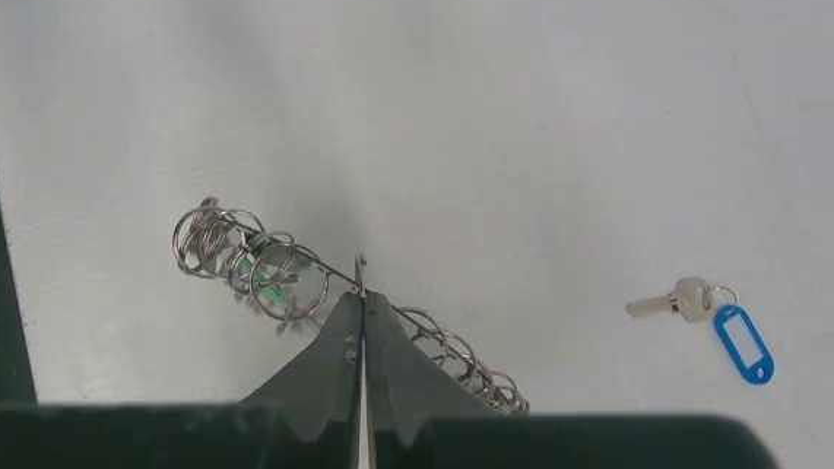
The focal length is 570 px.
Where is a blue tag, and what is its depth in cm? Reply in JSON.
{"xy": [748, 351], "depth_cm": 32.7}
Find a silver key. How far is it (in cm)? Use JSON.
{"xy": [690, 300], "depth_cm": 32.8}
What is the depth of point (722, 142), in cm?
35.0
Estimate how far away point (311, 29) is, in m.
0.33
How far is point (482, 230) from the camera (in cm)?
32.3
